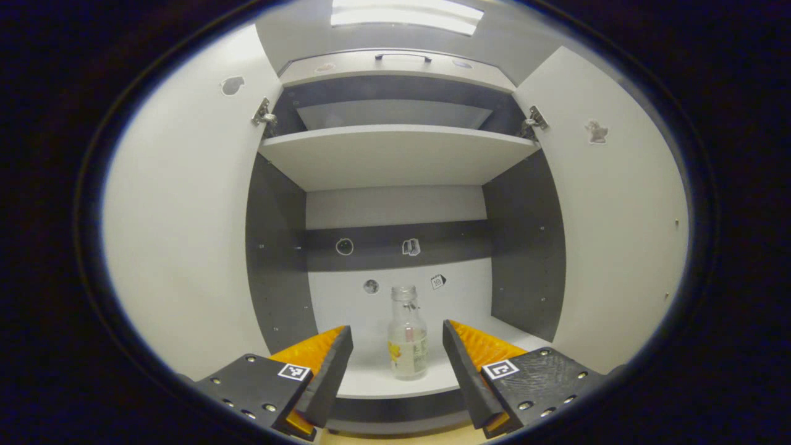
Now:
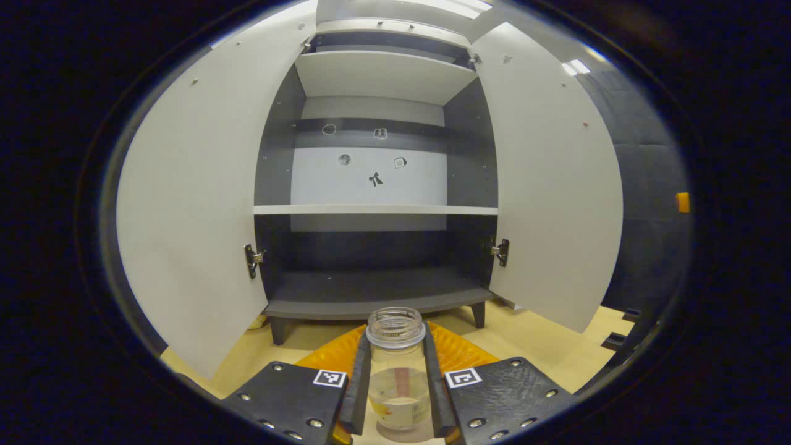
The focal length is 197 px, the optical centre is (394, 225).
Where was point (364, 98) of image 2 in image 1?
[381, 193]
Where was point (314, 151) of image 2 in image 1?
[332, 277]
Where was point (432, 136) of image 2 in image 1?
[474, 237]
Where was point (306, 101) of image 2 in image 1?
[306, 199]
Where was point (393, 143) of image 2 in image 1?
[427, 257]
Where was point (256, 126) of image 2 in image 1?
[242, 325]
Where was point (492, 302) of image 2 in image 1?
hidden
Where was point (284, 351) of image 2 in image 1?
out of view
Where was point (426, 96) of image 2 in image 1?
[461, 181]
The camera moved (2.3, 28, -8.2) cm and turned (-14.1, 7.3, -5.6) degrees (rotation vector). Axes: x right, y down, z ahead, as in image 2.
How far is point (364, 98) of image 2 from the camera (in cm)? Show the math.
In image 1: (381, 193)
Lens distortion: too large to triangulate
Depth by eye ≈ 55.3 cm
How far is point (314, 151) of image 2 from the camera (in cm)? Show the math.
In image 1: (332, 277)
Lens distortion: too large to triangulate
Depth by eye ≈ 54.9 cm
